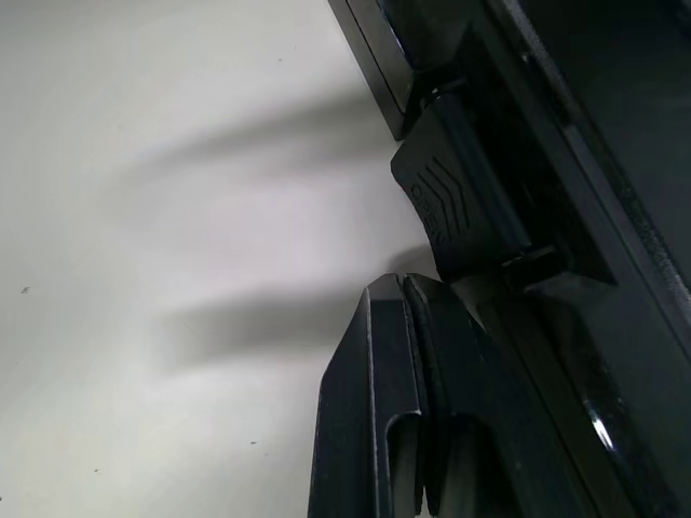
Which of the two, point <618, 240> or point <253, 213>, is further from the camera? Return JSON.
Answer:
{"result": "point <253, 213>"}
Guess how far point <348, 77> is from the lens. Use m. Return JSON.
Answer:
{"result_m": 0.114}
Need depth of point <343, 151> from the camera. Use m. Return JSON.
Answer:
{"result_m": 0.109}
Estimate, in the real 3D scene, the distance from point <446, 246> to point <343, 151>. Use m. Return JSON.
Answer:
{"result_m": 0.036}
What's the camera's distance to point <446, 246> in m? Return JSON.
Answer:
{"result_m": 0.099}
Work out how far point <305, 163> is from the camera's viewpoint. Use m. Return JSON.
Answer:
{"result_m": 0.109}
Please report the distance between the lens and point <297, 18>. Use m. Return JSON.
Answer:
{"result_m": 0.117}
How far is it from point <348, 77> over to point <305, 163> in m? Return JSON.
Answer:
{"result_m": 0.027}
